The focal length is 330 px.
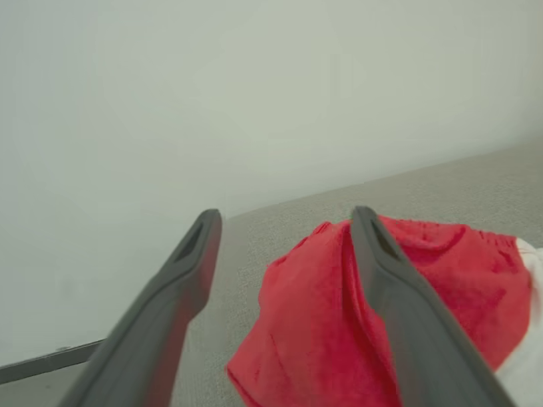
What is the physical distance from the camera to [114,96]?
0.424 meters

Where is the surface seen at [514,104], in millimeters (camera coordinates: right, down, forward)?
(427, -174, 568)

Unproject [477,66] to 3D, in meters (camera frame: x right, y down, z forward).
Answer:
(0.326, -0.215, 0.513)

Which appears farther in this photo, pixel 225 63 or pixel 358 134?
pixel 358 134

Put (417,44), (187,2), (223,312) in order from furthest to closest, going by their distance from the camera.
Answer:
1. (417,44)
2. (187,2)
3. (223,312)

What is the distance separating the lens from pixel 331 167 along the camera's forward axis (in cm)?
56.8

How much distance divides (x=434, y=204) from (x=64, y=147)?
1.541ft

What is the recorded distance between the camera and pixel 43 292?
0.572 metres

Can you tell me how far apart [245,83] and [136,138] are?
17.1cm

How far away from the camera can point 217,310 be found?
0.281 meters

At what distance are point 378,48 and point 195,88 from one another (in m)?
0.264

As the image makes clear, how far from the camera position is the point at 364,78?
49.1cm

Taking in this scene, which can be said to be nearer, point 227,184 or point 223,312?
point 223,312

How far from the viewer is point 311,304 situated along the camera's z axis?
0.419 feet

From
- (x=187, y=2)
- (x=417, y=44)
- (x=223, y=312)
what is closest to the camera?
(x=223, y=312)

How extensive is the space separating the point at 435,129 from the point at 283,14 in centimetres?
32.8

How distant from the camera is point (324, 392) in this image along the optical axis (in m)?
0.125

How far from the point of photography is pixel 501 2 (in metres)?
0.460

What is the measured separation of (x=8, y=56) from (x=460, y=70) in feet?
2.032

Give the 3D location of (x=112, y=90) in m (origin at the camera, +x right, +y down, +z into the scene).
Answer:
(-0.204, -0.145, 0.418)

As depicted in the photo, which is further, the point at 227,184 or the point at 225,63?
the point at 227,184

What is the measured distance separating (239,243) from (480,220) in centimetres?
23.6

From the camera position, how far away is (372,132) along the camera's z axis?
54.7 centimetres
